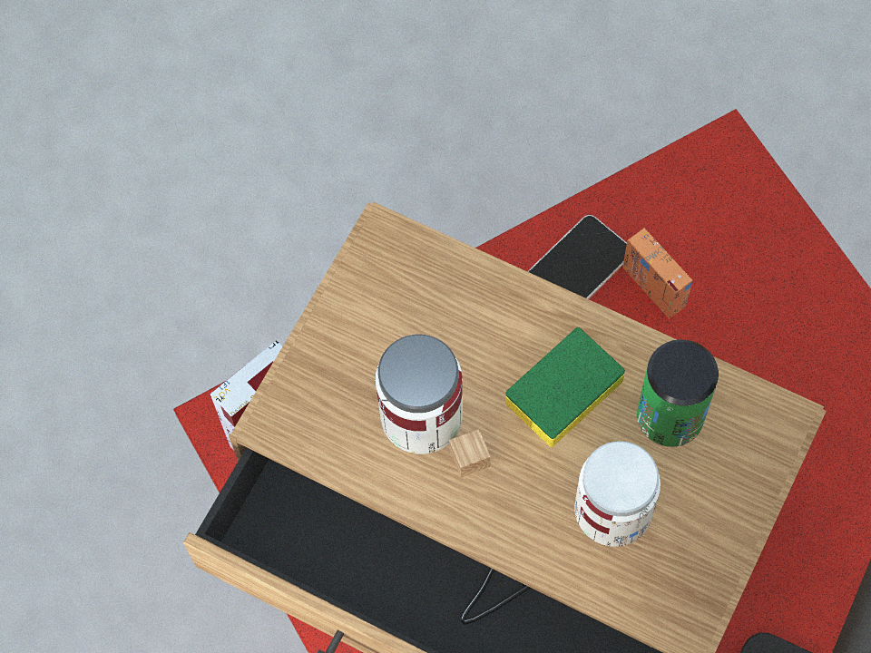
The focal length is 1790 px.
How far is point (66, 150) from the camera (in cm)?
295.0
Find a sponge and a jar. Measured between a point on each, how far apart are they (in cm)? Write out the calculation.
Sponge: at (564, 386), depth ≈ 175.2 cm
Jar: at (617, 493), depth ≈ 162.9 cm
Offset in the image plane ≈ 10.1 cm
Depth offset = 175.2 - 162.9 = 12.3 cm
Distance = sqrt(offset in the image plane^2 + depth offset^2) = sqrt(10.1^2 + 12.3^2) = 15.9 cm
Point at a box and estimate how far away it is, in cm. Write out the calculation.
Location: (657, 273)
Edge pixels: (627, 240), (685, 305)
Apparent size = sqrt((685 - 627)^2 + (305 - 240)^2) = 87 px
Physical size ≈ 10.5 cm
Distance = focal length * physical size / apparent size = 1790 * 10.5 / 87 = 216.0 cm
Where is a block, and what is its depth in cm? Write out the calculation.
Location: (470, 453)
Edge pixels: (463, 434), (476, 471)
Apparent size = sqrt((476 - 463)^2 + (471 - 434)^2) = 39 px
Physical size ≈ 3.8 cm
Distance = focal length * physical size / apparent size = 1790 * 3.8 / 39 = 174.4 cm
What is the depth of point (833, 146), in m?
2.92
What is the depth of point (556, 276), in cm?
215.9
